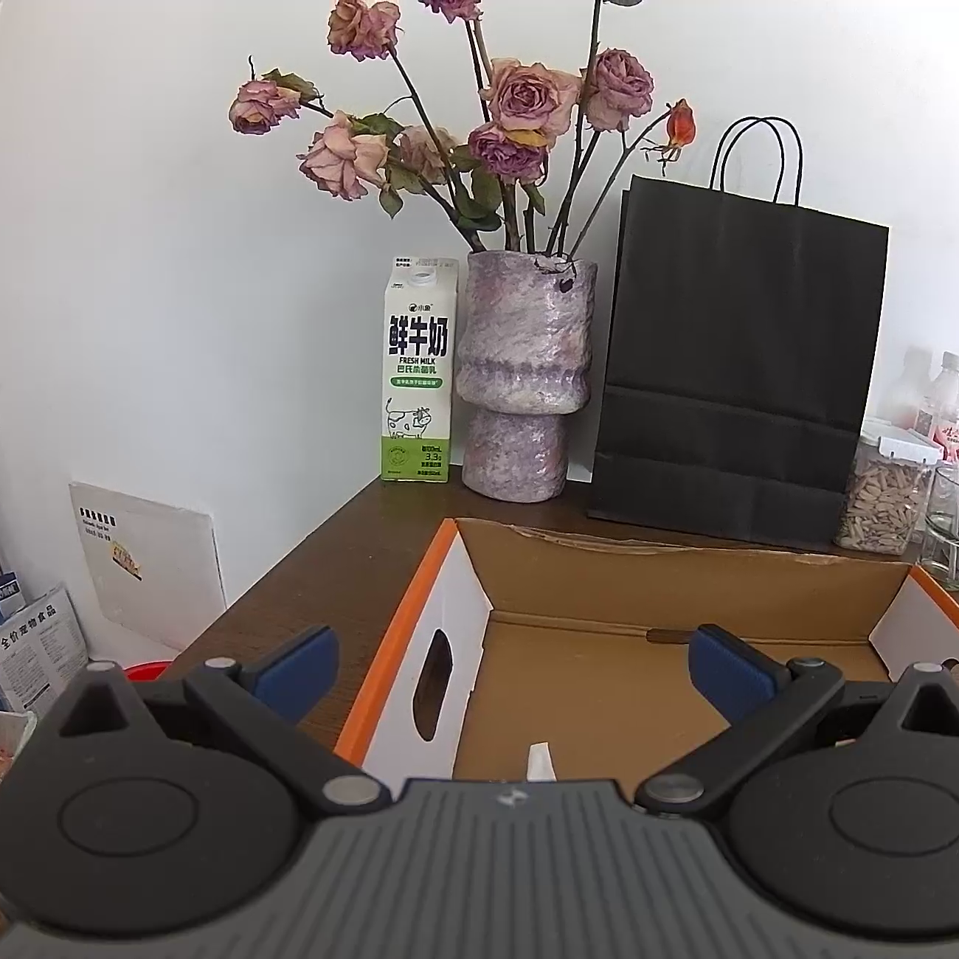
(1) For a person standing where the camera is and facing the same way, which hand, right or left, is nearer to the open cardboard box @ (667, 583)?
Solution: right
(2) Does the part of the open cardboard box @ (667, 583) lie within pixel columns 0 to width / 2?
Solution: no
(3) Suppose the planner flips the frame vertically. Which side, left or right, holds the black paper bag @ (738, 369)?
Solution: right
